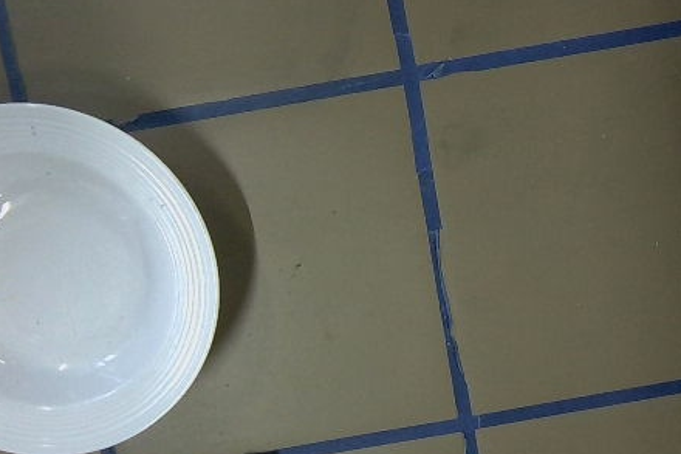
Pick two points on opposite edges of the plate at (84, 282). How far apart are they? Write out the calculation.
True span ≈ 21.7 cm
Opposite edges: (81, 113), (81, 453)
Span in the image = 453 - 113 = 340 px
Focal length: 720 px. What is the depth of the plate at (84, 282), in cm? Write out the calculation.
Distance = focal length × true span / span in the image = 720 × 21.7 / 340 = 46.0 cm
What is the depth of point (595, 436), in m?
0.51
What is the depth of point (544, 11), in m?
0.46
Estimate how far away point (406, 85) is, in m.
0.47
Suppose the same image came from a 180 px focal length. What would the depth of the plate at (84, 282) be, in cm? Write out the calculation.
Distance = focal length × true span / span in the image = 180 × 21.7 / 340 = 11.5 cm
